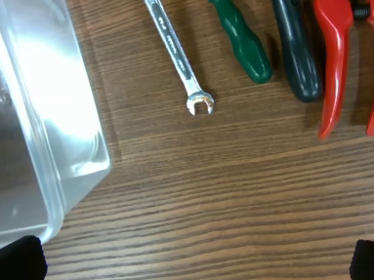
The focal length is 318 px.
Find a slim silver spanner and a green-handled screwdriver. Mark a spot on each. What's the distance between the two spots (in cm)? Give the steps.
Slim silver spanner: at (171, 46), depth ≈ 22.1 cm
Green-handled screwdriver: at (236, 35), depth ≈ 21.2 cm
Offset across the image ≈ 4.5 cm
Depth offset = 22.1 - 21.2 = 0.9 cm
Straight-line distance = √(offset across the image² + depth offset²) = √(4.5² + 0.9²) = 4.6 cm
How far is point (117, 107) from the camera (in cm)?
25.3
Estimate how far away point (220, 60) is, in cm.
23.2
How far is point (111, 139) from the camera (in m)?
0.259
